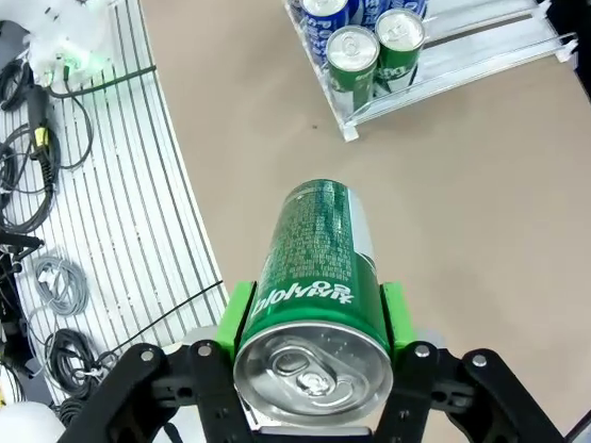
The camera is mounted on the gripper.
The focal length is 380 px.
Is the rack located at (x=487, y=27) less or more of a hazard to an arm working on the left side of the view than to one on the right?
A) less B) more
A

Does a leftward nudge carry the rack located at (x=487, y=27) away from the centre or toward the centre of the image?
A) away from the centre B) toward the centre
B

